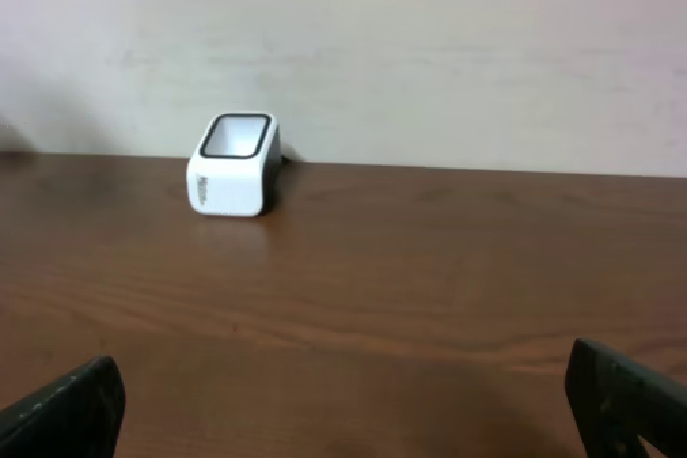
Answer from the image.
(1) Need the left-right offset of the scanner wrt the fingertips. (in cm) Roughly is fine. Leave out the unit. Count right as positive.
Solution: -11
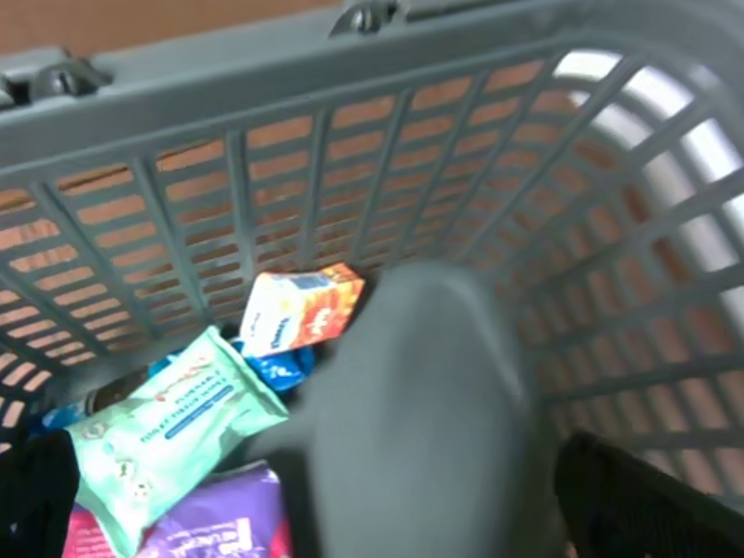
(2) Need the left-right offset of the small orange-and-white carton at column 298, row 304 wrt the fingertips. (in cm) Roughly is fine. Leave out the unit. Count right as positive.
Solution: -1
